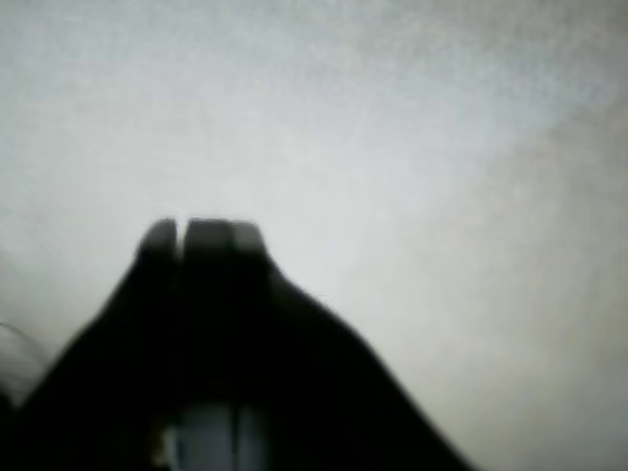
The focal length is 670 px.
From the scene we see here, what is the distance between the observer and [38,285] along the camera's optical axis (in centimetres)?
128.6

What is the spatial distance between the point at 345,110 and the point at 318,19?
4.99 inches

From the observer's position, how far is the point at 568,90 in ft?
2.668

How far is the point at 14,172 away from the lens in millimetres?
1041

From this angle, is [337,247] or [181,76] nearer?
[181,76]

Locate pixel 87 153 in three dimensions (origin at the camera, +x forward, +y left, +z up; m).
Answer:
(0.984, 0.338, 0.122)

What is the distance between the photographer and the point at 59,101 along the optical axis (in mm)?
916

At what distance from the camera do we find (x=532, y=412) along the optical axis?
1363 mm

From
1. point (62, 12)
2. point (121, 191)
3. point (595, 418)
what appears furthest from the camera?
point (595, 418)

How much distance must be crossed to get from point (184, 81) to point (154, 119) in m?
0.084

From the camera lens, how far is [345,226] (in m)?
1.033

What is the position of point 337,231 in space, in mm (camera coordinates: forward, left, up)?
(1040, -31, 3)

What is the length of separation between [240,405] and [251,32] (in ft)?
2.495

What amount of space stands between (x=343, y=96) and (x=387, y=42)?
0.089 m

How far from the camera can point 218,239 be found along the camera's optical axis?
0.100 metres

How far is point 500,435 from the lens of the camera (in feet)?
4.778

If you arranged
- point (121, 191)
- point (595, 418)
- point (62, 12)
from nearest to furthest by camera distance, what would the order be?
point (62, 12), point (121, 191), point (595, 418)

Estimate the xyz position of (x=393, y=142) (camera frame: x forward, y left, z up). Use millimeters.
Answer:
(898, -97, 116)

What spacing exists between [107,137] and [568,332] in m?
0.789

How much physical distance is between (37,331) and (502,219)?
1017 millimetres

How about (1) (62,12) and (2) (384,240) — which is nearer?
(1) (62,12)

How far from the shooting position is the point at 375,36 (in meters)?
0.789

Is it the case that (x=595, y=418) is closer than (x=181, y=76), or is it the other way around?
(x=181, y=76)
